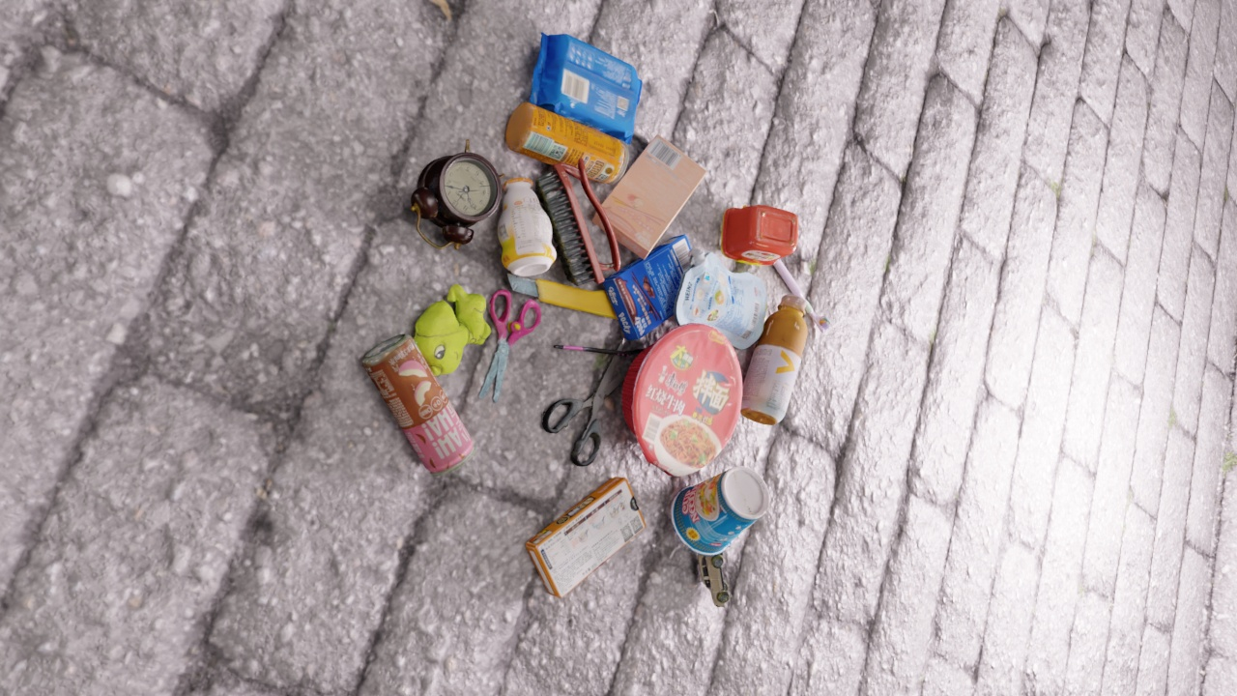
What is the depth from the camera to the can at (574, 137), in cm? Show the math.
Opposite edges: (507, 121), (625, 168)
Physical span across the line of sight ≈ 15.2 cm
Span in the image = √((625 - 507)² + (168 - 121)²) = 127 px
Focal length ≈ 890 px
Depth = focal length × physical span / span in the image = 890 × 15.2 / 127 = 106.5 cm
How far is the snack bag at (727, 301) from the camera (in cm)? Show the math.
Opposite edges: (682, 281), (766, 317)
Physical span across the line of sight ≈ 12.4 cm
Span in the image = √((766 - 682)² + (317 - 281)²) = 91 px
Depth = focal length × physical span / span in the image = 890 × 12.4 / 91 = 121.3 cm
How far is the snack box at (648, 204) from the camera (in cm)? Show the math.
Opposite edges: (686, 153), (618, 241)
Physical span across the line of sight ≈ 14.2 cm
Span in the image = √((686 - 618)² + (241 - 153)²) = 111 px
Depth = focal length × physical span / span in the image = 890 × 14.2 / 111 = 113.9 cm
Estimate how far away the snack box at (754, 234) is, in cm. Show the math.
Opposite edges: (721, 234), (798, 234)
Physical span across the line of sight ≈ 10.8 cm
Span in the image = 798 - 721 = 77 px
Depth = focal length × physical span / span in the image = 890 × 10.8 / 77 = 124.8 cm
